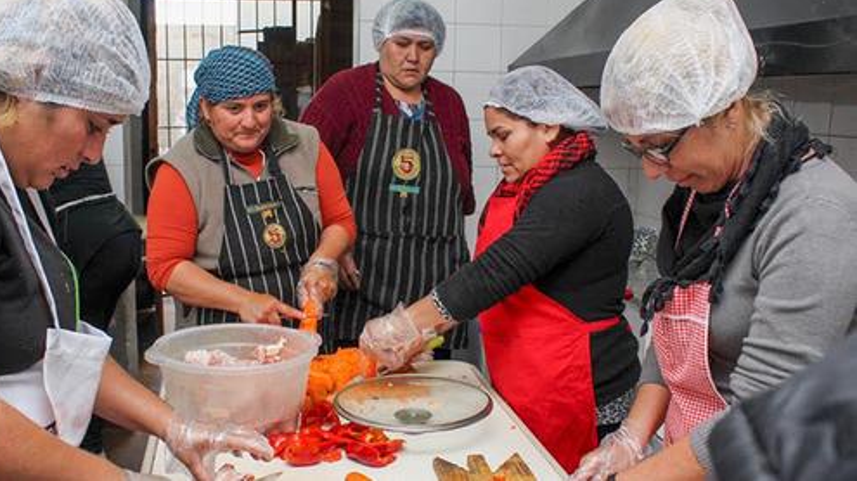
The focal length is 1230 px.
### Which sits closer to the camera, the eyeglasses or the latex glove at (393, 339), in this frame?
the eyeglasses

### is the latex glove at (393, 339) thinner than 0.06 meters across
no

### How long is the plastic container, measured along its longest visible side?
0.28 meters

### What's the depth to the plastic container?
2.12 meters

